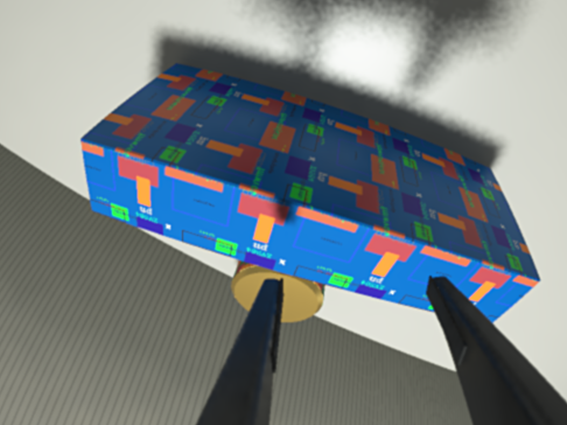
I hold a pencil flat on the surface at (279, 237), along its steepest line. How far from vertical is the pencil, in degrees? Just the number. 90
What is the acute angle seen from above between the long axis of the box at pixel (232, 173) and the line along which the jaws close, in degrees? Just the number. 17
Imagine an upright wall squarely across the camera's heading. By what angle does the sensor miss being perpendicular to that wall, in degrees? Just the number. 42
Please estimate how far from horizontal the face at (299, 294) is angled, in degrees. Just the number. 0
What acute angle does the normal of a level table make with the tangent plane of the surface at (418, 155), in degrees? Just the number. 0
